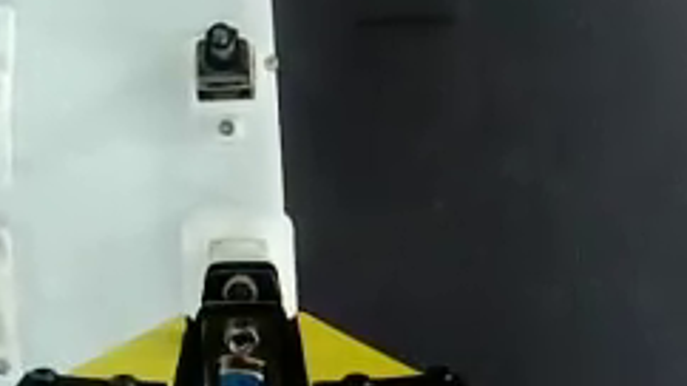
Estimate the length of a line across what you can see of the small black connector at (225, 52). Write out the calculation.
True size ~ 2.2 cm
Edge pixels: (225, 24), (225, 100)
Apparent size = 100 - 24 = 76 px
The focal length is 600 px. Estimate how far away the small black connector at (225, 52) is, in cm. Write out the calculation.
Depth = focal length * true size / apparent size = 600 * 2.2 / 76 = 17.4 cm
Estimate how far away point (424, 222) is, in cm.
20.1
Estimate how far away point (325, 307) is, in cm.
19.4
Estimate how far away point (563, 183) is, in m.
0.209
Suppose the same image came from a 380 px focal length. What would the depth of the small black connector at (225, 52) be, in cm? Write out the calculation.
Depth = focal length * true size / apparent size = 380 * 2.2 / 76 = 11.0 cm
